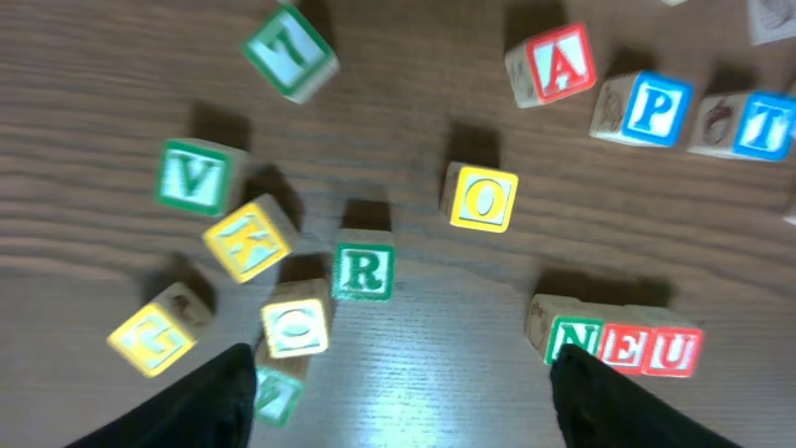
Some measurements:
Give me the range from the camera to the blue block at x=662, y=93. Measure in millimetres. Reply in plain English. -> The distance between the lens and the blue block at x=662, y=93 is 195 millimetres.
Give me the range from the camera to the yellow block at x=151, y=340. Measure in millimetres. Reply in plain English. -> The distance between the lens and the yellow block at x=151, y=340 is 199 millimetres.
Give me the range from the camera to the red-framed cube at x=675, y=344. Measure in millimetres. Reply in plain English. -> The distance between the lens and the red-framed cube at x=675, y=344 is 226 millimetres.
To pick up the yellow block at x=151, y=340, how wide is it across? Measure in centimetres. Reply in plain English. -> The physical width of the yellow block at x=151, y=340 comes out to 3.0 centimetres.
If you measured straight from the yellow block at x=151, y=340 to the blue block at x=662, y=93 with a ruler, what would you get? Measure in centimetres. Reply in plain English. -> The actual distance between the yellow block at x=151, y=340 and the blue block at x=662, y=93 is close to 27.9 centimetres.
